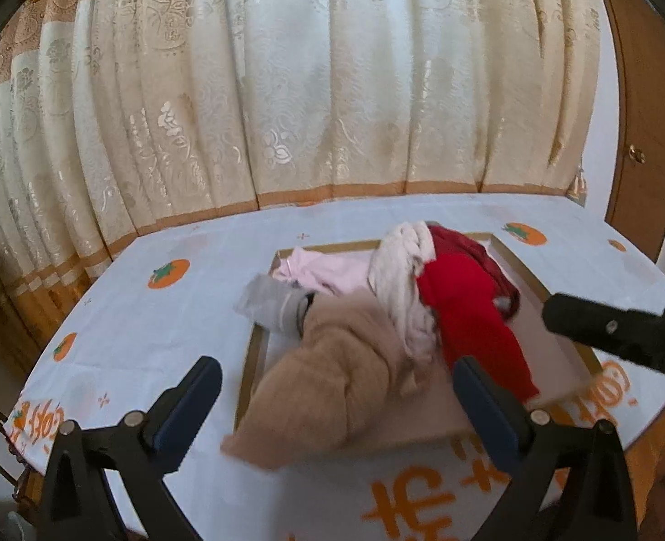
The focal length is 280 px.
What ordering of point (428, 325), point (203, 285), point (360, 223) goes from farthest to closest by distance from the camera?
1. point (360, 223)
2. point (203, 285)
3. point (428, 325)

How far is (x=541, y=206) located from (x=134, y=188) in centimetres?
94.1

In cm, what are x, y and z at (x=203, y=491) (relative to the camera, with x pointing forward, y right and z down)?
(14.0, -9.6, 16.1)

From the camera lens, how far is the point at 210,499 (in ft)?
0.443

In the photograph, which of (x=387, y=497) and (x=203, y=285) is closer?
(x=387, y=497)

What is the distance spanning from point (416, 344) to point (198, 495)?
0.702ft

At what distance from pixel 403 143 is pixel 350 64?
195mm

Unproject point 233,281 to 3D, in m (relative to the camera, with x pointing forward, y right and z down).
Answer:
(0.365, -0.136, 0.015)

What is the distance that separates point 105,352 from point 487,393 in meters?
0.399

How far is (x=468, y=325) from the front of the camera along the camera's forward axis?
197 mm

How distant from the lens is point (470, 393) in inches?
3.27

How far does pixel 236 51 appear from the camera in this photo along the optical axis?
1.231 ft

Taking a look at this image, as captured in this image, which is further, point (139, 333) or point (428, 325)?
point (139, 333)

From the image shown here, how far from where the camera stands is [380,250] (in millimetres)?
281

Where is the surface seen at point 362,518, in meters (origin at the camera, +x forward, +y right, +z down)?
(0.124, 0.019, 0.158)

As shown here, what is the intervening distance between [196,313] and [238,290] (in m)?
0.063

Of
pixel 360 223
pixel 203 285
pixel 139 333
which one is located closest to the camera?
pixel 139 333

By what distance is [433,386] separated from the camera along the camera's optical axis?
20.5cm

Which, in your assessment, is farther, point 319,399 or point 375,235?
point 375,235

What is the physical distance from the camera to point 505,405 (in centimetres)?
6.5

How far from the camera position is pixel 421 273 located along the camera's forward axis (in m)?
0.234

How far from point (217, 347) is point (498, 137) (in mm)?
649

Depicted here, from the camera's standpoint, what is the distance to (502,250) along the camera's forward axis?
32.9 cm
